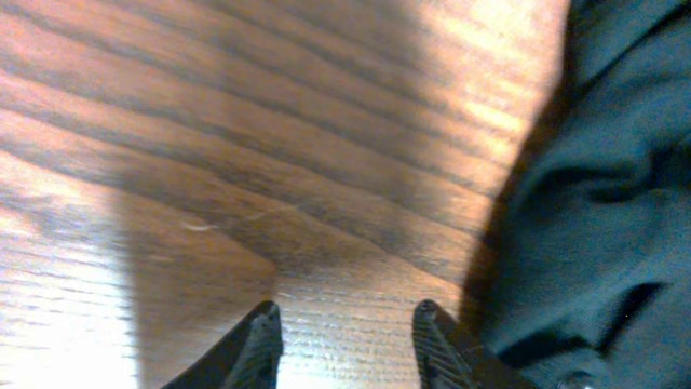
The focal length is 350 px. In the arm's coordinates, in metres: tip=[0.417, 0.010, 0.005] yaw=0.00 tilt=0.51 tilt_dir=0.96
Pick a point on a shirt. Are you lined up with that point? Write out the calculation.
Shirt: pixel (610, 216)
Spot straight below the gripper: (328, 299)
Gap right in the image ≈ 0.086 m
Gap up in the image ≈ 0.027 m
Image right, in the arm's axes = (cos(yaw), sin(yaw)) = (cos(0.00), sin(0.00)) = (1.000, 0.000)
Image up, in the arm's axes = (-sin(yaw), cos(yaw)) = (0.000, 1.000)
Move = gap right · image right + gap up · image up = 0.086 · (1.000, 0.000) + 0.027 · (0.000, 1.000) = (0.086, 0.027) m
Target = tip + move = (0.417, 0.010) + (0.086, 0.027) = (0.503, 0.037) m
Length of the move = √(0.086² + 0.027²) = 0.090 m
Lined up (within 0.02 m)? 0.090 ≥ 0.02, so no
